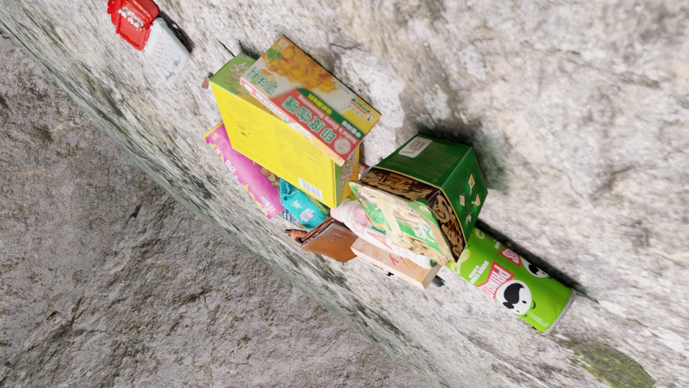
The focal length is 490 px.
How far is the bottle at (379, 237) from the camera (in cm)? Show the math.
Edges: (341, 203), (430, 268)
Actual size parallel to the image plane ≈ 17.7 cm
Apparent size = √((430 - 341)² + (268 - 203)²) = 110 px
Depth = focal length × actual size / apparent size = 490 × 17.7 / 110 = 78.8 cm
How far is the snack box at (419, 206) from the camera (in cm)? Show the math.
Edges: (350, 182), (470, 233)
Actual size parallel to the image plane ≈ 14.7 cm
Apparent size = √((470 - 350)² + (233 - 182)²) = 130 px
Depth = focal length × actual size / apparent size = 490 × 14.7 / 130 = 55.4 cm
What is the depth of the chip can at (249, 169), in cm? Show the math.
Edges: (215, 126), (283, 211)
Actual size parallel to the image plane ≈ 21.8 cm
Apparent size = √((283 - 215)² + (211 - 126)²) = 109 px
Depth = focal length × actual size / apparent size = 490 × 21.8 / 109 = 98.0 cm
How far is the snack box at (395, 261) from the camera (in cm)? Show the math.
Edges: (350, 247), (435, 276)
Actual size parallel to the image plane ≈ 15.1 cm
Apparent size = √((435 - 350)² + (276 - 247)²) = 90 px
Depth = focal length × actual size / apparent size = 490 × 15.1 / 90 = 82.2 cm
